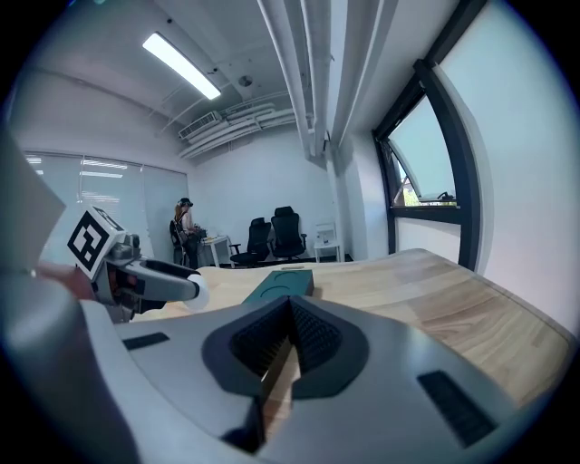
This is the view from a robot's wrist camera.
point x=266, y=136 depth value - 8.1 feet
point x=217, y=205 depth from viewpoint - 9.3 feet
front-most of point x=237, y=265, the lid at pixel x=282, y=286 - the lid at pixel x=282, y=286
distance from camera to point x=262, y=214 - 8.8 feet
